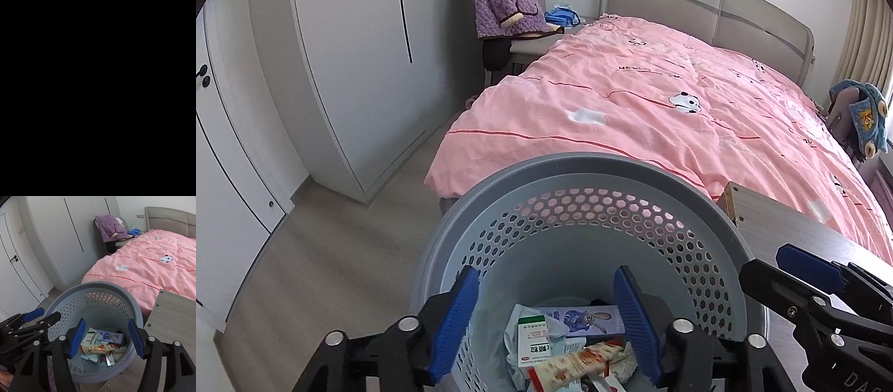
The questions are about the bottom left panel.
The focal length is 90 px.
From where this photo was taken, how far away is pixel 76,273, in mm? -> 1330 mm.
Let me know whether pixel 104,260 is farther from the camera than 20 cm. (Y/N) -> Y.
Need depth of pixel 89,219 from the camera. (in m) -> 1.138 m.
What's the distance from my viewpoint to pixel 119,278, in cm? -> 41.1 cm.
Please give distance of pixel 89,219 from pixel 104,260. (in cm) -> 113.1 cm.
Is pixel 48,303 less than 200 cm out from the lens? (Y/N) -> Y.
